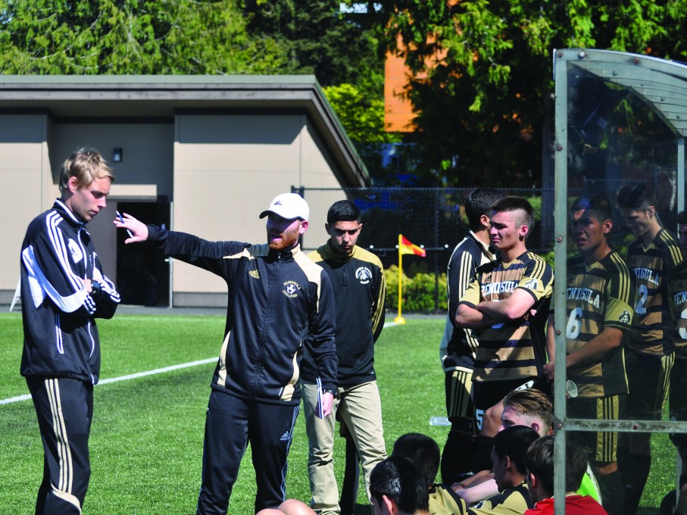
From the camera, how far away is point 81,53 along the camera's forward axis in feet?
240

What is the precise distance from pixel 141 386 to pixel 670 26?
34.5m

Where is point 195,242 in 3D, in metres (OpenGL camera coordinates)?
(-0.76, 0.08, -9.22)

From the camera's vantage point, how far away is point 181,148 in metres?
47.8

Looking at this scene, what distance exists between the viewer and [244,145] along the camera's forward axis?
156ft

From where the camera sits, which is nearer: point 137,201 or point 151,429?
point 151,429

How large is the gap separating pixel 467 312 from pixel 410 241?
38.5 m

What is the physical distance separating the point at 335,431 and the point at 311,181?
101 ft

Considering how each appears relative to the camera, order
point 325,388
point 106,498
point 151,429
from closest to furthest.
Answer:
point 325,388
point 106,498
point 151,429

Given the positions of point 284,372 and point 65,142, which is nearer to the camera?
point 284,372

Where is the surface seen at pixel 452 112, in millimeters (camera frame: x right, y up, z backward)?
(3496, 4650, -58167)

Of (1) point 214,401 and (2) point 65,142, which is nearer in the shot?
(1) point 214,401

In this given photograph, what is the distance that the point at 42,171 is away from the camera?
1889 inches

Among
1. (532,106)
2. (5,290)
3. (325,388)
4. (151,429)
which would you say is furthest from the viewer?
(532,106)

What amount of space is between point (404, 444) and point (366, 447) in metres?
1.86

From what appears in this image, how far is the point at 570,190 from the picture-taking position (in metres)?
6.49

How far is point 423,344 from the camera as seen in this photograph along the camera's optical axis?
31.4 meters

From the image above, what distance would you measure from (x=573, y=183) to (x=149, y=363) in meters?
20.3

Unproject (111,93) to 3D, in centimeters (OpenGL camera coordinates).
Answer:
(-594, 420, -4645)

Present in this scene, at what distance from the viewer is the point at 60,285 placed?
800 cm

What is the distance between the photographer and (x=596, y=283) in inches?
261

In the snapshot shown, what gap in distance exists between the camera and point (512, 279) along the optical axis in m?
9.84

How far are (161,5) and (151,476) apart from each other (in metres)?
63.3
